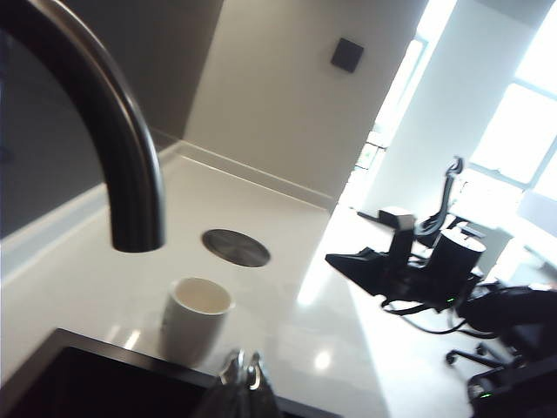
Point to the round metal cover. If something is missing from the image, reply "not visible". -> x=236, y=247
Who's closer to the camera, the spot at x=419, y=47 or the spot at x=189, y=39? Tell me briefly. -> The spot at x=189, y=39, I think.
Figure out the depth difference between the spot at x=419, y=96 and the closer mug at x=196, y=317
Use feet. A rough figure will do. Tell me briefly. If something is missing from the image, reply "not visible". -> Around 10 ft, I think.
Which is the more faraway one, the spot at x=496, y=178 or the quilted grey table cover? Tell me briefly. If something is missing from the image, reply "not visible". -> not visible
